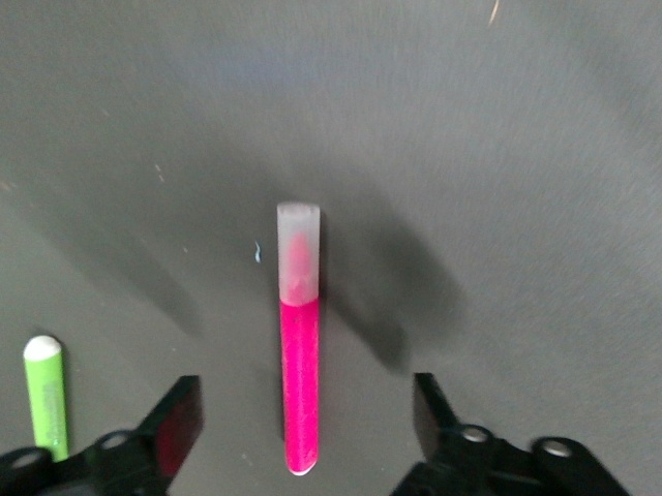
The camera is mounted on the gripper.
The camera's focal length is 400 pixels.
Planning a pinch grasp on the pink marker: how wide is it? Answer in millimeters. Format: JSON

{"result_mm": 14}

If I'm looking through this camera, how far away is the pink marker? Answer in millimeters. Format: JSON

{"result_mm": 144}

